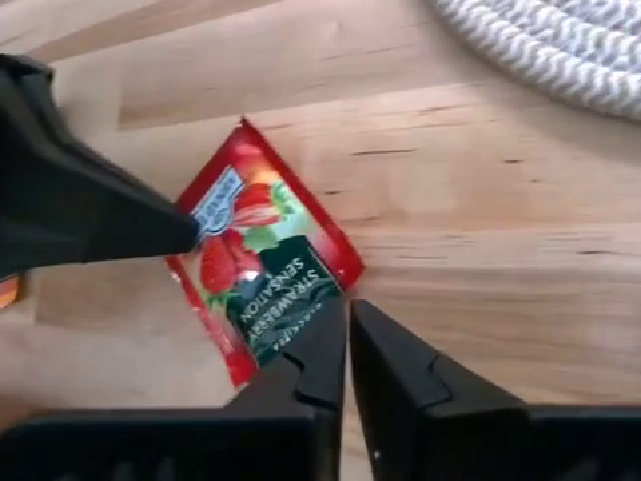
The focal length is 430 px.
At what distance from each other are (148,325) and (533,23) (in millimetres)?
170

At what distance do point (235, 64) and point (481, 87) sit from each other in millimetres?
95

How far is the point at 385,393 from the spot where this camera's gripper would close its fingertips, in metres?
0.036

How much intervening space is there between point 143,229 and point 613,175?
14.6 cm

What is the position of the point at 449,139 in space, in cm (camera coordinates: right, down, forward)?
(4.0, -3.1, 13.5)

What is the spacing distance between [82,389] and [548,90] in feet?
0.687

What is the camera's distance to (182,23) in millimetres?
187

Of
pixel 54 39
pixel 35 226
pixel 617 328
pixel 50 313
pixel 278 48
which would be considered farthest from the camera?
pixel 54 39

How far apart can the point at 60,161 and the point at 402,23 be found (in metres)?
0.120

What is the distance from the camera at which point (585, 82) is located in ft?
0.379

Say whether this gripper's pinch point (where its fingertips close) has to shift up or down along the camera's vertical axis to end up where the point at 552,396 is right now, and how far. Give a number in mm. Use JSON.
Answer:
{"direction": "down", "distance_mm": 23}

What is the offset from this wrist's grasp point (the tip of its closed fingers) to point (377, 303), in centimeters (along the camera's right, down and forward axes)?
(1.0, 0.1, 2.9)

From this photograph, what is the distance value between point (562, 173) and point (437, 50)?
55 millimetres

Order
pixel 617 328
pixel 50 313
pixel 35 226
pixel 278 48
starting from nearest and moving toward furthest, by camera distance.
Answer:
pixel 617 328
pixel 35 226
pixel 278 48
pixel 50 313

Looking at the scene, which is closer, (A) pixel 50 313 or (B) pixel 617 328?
(B) pixel 617 328

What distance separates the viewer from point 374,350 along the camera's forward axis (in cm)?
7.9

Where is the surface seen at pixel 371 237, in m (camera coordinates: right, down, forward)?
(0.017, -0.001, 0.142)

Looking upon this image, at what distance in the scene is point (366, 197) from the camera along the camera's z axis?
0.473 feet

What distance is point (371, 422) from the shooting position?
0.272 feet

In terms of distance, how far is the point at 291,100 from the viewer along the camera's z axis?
16.0 cm

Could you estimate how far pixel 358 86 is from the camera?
15.0 cm

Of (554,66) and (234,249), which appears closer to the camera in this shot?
(554,66)

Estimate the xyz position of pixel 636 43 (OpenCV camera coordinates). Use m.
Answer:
(0.081, -0.051, 0.112)

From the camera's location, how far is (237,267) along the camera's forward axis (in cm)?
15.2

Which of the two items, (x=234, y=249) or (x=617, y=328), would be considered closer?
(x=617, y=328)

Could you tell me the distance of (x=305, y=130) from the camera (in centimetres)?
15.6

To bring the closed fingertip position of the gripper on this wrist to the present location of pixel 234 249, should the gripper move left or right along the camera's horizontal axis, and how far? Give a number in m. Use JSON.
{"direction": "left", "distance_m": 0.039}
